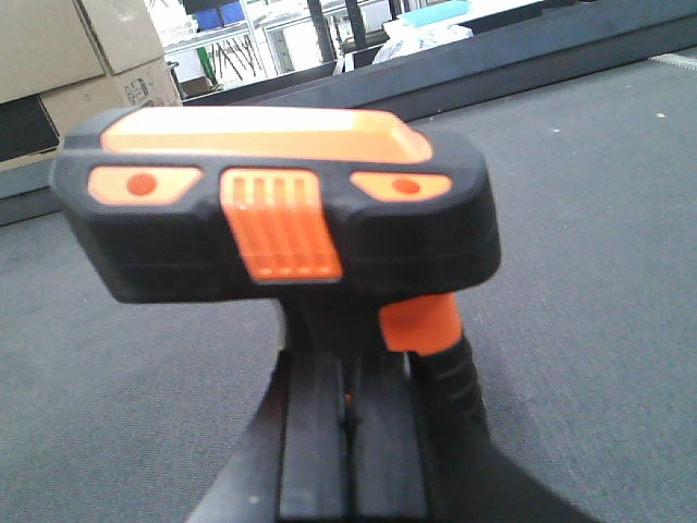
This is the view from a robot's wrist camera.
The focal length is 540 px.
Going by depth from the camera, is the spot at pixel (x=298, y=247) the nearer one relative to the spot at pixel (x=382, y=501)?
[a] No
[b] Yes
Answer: [a]
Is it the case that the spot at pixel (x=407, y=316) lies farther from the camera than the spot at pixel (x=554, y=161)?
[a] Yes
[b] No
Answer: [b]
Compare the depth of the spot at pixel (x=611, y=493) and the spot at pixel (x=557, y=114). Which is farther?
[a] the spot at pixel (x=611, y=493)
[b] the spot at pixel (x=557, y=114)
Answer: [b]
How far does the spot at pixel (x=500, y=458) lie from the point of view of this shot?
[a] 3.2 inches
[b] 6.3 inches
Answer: [a]
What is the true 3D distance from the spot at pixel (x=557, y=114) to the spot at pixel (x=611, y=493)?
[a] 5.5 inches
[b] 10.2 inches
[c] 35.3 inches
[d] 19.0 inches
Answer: [d]
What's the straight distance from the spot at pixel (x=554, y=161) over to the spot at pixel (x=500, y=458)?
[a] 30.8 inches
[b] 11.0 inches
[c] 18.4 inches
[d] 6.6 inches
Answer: [c]
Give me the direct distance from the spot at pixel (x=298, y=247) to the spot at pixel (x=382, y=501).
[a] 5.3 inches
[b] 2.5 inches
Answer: [b]
